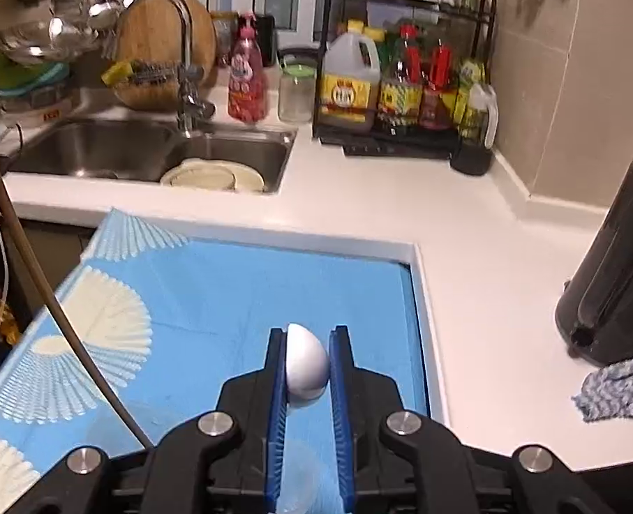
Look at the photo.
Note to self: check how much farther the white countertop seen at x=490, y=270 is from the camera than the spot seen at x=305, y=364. 49.5 cm
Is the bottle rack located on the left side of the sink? No
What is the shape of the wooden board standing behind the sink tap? Round
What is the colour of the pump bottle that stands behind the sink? Pink
